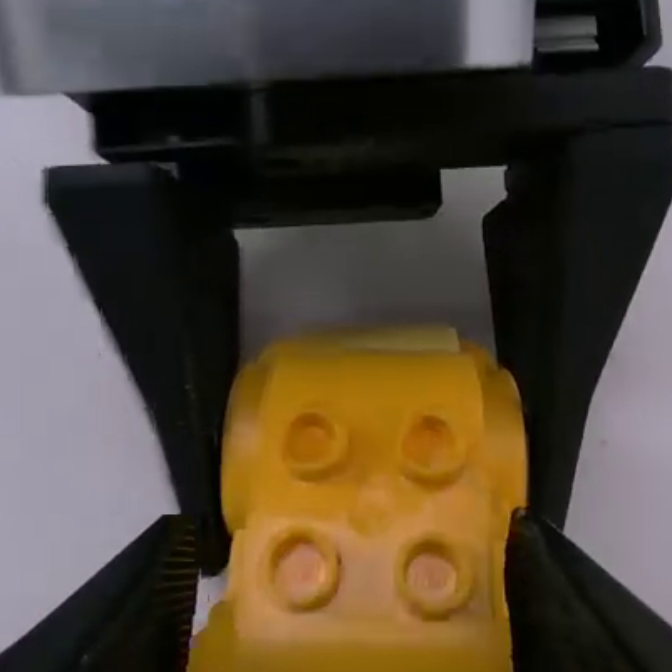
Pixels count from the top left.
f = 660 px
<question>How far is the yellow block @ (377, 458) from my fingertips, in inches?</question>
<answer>around 0.6 in</answer>
